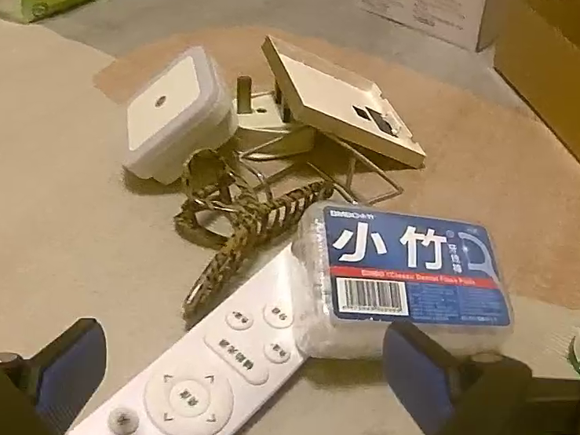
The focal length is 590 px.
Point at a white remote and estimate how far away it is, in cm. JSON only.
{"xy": [196, 392], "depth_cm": 19.5}
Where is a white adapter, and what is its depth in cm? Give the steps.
Position in the image: (173, 114)
Edges: (125, 167), (226, 78)
Apparent size = sqrt((226 - 125)**2 + (167 - 78)**2) = 135 px
Actual size ~ 6.8 cm
Depth = focal length * actual size / apparent size = 590 * 6.8 / 135 = 29.7 cm
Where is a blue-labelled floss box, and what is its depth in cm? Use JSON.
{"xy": [408, 275], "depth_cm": 20.7}
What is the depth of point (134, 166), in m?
0.292
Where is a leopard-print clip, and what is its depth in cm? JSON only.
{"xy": [239, 224], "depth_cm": 25.8}
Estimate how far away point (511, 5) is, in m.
0.392
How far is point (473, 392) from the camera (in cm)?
8.4
